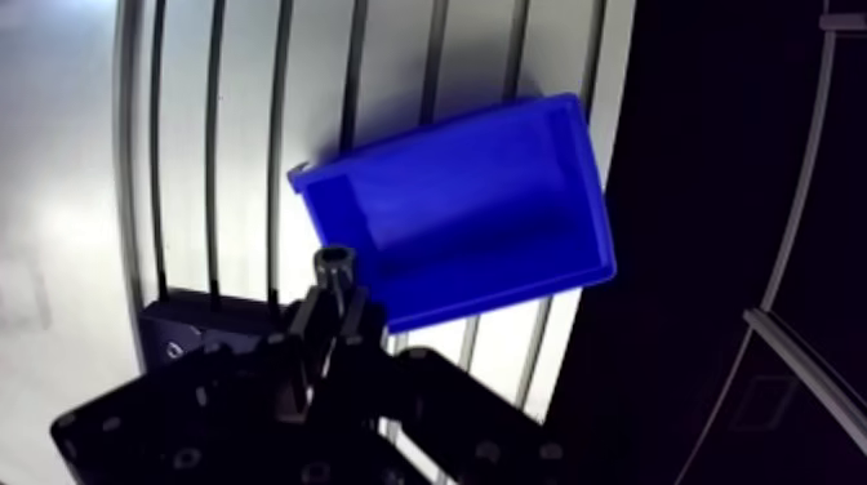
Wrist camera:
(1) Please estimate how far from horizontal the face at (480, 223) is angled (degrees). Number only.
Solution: 4
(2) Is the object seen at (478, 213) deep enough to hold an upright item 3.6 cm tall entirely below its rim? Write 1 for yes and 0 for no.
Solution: 1
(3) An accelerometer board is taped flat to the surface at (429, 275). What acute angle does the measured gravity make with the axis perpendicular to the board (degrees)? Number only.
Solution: 88
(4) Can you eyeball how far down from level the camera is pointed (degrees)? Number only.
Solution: 70
